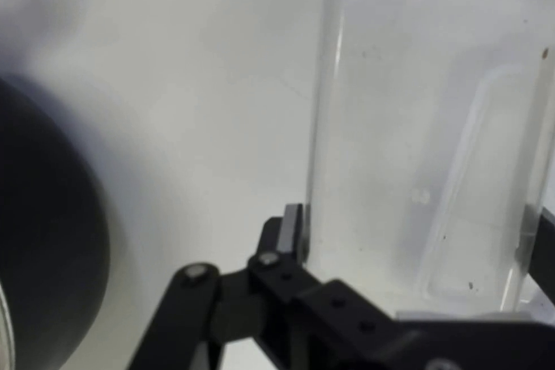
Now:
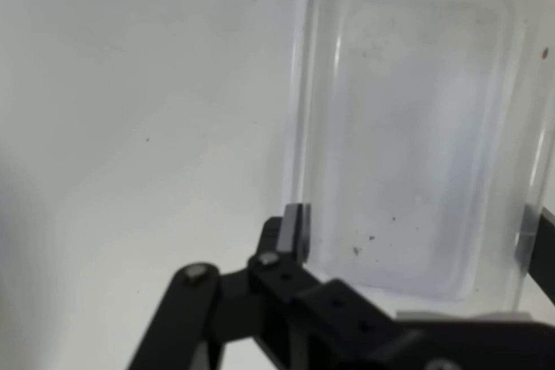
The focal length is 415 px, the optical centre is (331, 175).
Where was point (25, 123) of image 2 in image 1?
[196, 143]
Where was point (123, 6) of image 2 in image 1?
[312, 60]
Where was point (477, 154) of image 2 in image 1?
out of view
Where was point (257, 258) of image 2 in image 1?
on the gripper
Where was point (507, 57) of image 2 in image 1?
out of view
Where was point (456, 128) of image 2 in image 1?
out of view
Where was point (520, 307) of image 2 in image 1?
out of view
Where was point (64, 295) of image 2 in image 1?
hidden
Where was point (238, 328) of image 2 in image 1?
on the gripper
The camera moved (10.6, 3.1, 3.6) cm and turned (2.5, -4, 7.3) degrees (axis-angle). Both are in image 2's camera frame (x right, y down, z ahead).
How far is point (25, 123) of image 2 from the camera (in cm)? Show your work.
Match in image 1: (196, 143)
Lens distortion: small
Corrected for the turn = (196, 143) rotated by (-2.5, 4, -7.3) degrees = (226, 177)
Shift in x = 226 - 25 = 201 px
Pixels from centre = 226 - 331 = -105 px
Depth = (focal length * move right - pixels from centre * move ahead) / shift = (415 * 10.6 - (-105) * 3.6) / 201 = (4399 - (-378)) / 201 = 4777 / 201 = 23.8 cm
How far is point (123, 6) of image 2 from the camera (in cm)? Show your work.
Match in image 1: (312, 60)
Lens distortion: small
Corrected for the turn = (312, 60) rotated by (-2.5, 4, -7.3) degrees = (328, 81)
Shift in x = 328 - 123 = 205 px
Pixels from centre = 328 - 331 = -3 px
Depth = (focal length * move right - pixels from centre * move ahead) / shift = (415 * 10.6 - (-3) * 3.6) / 205 = (4399 - (-10.8)) / 205 = 4409.8 / 205 = 21.5 cm
